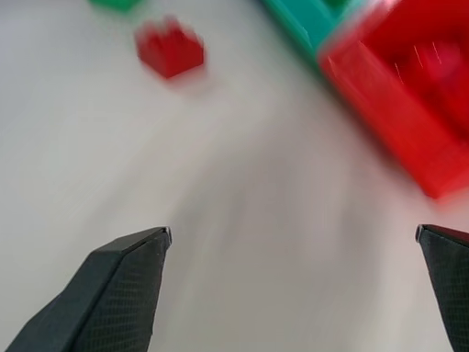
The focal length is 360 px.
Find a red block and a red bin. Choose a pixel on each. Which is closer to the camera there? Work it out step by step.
Red block: at (169, 49), depth ≈ 22.1 cm
Red bin: at (430, 126), depth ≈ 19.1 cm
Depths: 19.1 < 22.1
Answer: red bin
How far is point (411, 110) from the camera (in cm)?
19.8
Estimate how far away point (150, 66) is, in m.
0.229
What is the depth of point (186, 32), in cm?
23.1
